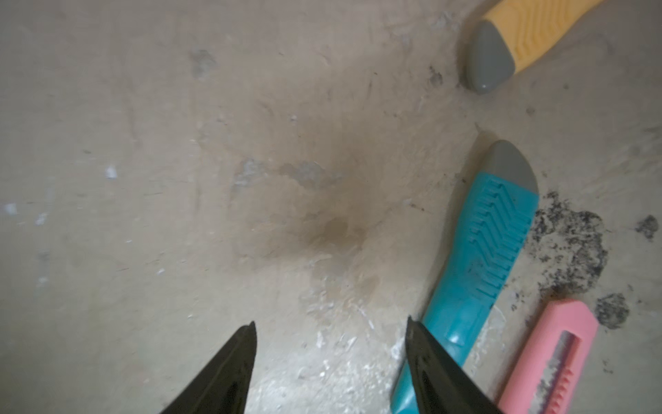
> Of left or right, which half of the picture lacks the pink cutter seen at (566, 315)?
Left.
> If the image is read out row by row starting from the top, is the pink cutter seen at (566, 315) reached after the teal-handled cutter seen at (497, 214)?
Yes.
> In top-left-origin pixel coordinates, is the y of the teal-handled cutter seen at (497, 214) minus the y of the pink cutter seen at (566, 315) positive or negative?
Negative.
